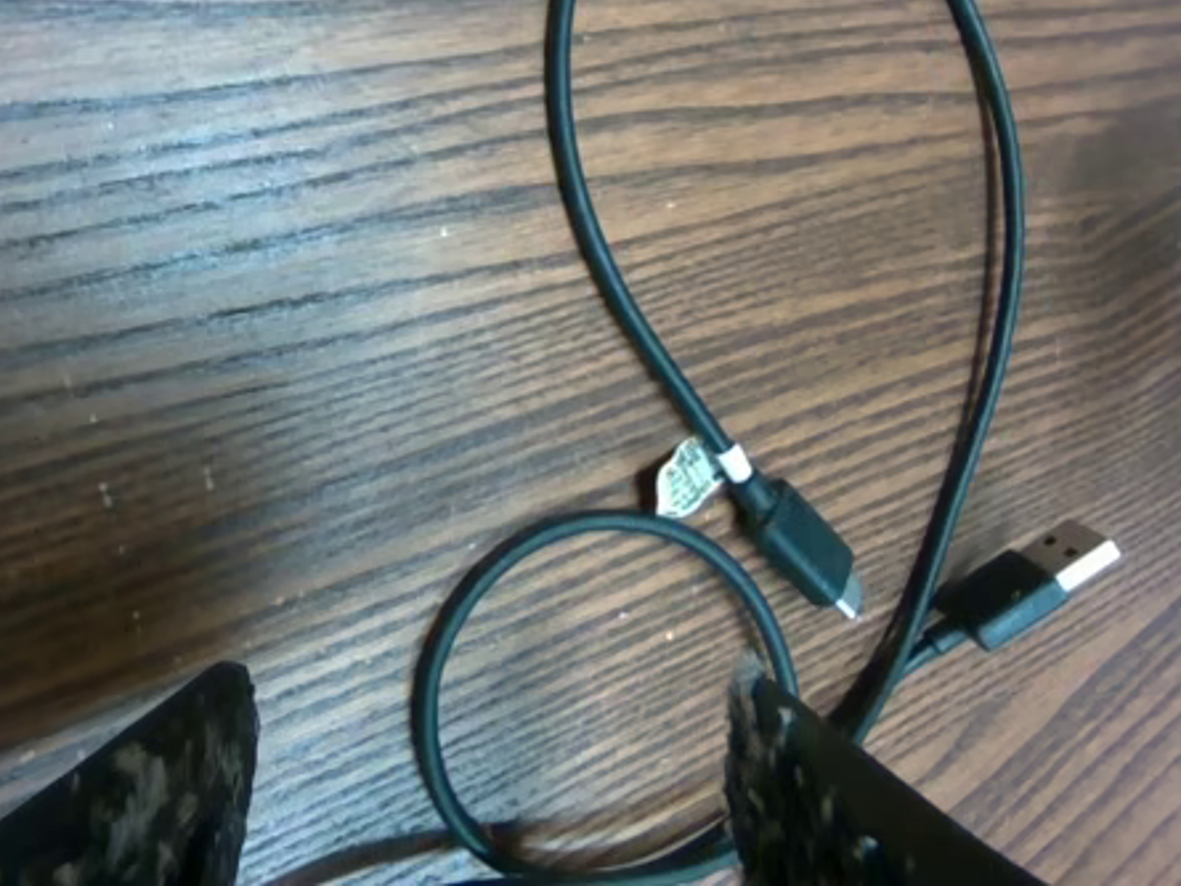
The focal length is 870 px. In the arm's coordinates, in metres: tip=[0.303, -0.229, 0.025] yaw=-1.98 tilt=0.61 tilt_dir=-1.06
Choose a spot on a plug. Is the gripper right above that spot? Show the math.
Plug: at (794, 537)
Where the gripper would land: (403, 641)
Gap right in the picture ≈ 0.065 m
Gap up in the picture ≈ 0.014 m
Picture right, in the arm's axes = (cos(yaw), sin(yaw)) = (cos(-1.98), sin(-1.98)) = (-0.398, -0.917)
Picture up, in the arm's axes = (-sin(yaw), cos(yaw)) = (0.917, -0.398)
Move = gap right · picture right + gap up · picture up = 0.065 · (-0.398, -0.917) + 0.014 · (0.917, -0.398) = (-0.013, -0.065) m
Target = tip + move = (0.303, -0.229) + (-0.013, -0.065) = (0.290, -0.294) m
Distance to move = √((-0.013)² + (-0.065)²) = 0.066 m
Lined up (within 0.02 m)? 0.066 ≥ 0.02, so no
